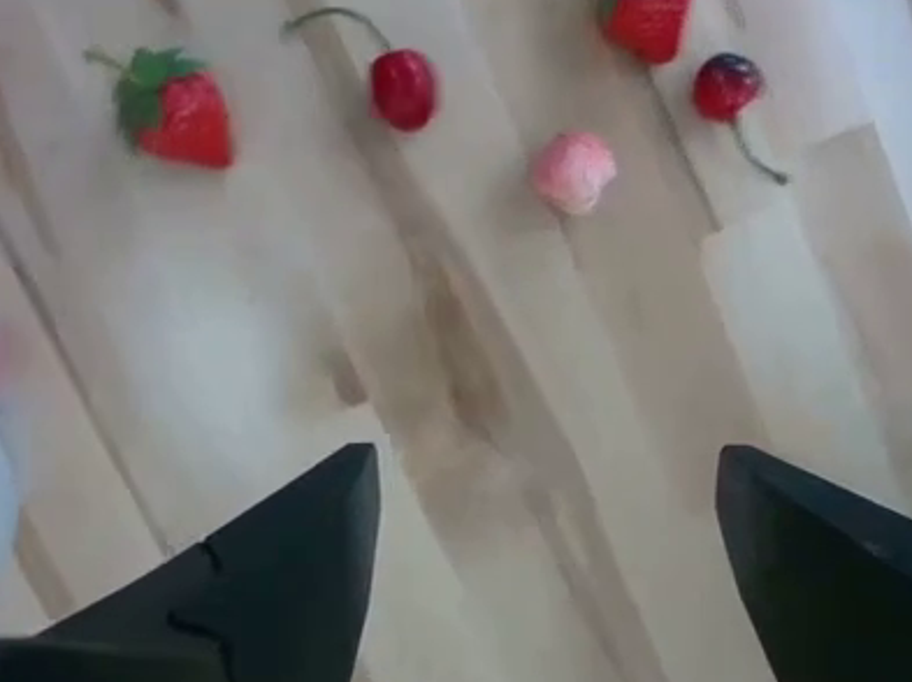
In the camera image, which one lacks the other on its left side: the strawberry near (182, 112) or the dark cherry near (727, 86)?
The strawberry
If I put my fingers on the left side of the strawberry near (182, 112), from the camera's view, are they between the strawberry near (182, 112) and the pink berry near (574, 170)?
No
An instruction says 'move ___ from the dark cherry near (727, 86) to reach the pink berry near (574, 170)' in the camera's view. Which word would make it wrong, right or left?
Right
